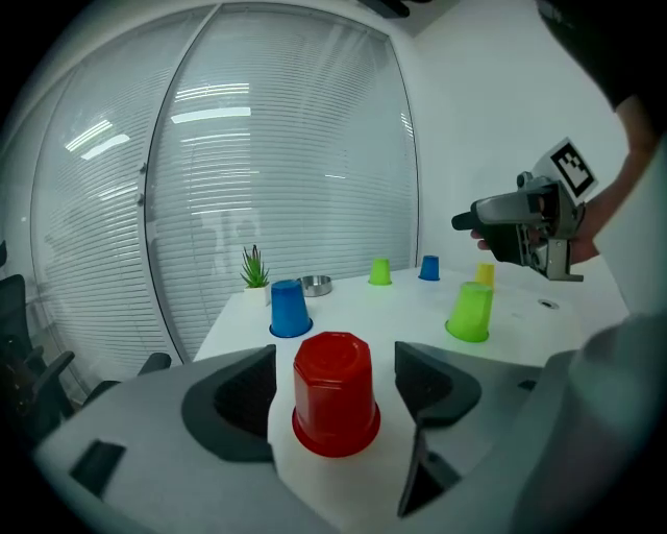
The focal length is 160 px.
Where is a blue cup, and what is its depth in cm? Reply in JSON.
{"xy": [289, 311], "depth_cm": 21.5}
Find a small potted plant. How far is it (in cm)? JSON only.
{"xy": [254, 271], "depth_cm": 31.1}
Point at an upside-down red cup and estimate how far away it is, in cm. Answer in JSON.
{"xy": [336, 393], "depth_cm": 6.2}
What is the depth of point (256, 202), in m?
0.435
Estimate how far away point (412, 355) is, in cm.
6.4
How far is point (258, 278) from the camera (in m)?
0.316
